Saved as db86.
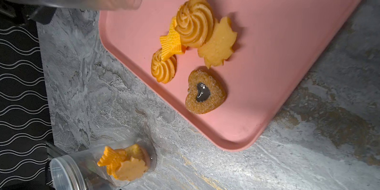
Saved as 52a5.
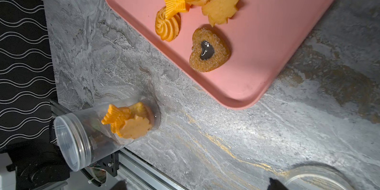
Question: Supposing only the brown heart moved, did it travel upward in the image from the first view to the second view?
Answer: yes

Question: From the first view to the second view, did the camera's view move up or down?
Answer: down

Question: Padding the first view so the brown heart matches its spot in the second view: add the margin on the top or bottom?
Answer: bottom

